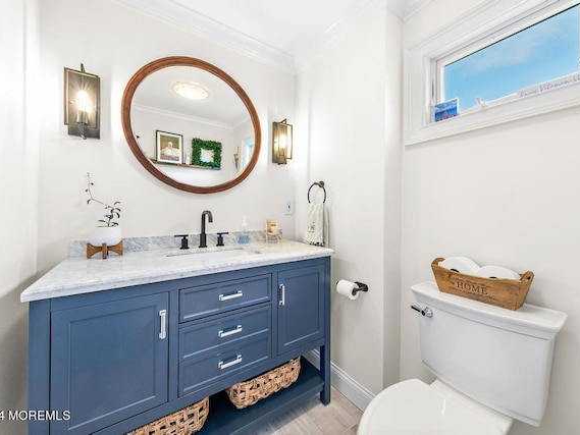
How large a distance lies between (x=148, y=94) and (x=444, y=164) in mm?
1826

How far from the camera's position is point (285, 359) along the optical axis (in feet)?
4.50

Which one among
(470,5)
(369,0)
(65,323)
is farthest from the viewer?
(369,0)

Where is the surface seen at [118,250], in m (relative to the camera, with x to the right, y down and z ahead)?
(-0.94, 0.18, 1.33)

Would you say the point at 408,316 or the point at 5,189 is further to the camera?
the point at 408,316

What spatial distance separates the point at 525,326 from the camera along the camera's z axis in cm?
88

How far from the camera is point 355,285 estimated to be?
150 centimetres

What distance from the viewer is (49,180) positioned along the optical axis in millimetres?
1272

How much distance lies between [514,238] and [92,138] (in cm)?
221

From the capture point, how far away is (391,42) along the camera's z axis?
4.74ft

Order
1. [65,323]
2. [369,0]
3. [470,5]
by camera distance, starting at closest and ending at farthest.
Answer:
[65,323] → [470,5] → [369,0]

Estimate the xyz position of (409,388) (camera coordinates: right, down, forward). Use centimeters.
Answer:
(51, 73, 103)

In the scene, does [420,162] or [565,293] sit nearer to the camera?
[565,293]

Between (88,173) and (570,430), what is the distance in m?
2.52

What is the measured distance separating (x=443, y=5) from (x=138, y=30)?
179cm

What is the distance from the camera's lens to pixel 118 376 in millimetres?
936

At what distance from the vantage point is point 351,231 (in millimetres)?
1643

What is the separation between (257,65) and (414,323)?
218 centimetres

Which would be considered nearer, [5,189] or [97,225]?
[5,189]

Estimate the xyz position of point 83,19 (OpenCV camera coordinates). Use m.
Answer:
(-1.15, -1.10, 1.35)

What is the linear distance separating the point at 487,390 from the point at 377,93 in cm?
155

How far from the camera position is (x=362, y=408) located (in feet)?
4.99

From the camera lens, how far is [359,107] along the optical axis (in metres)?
1.58
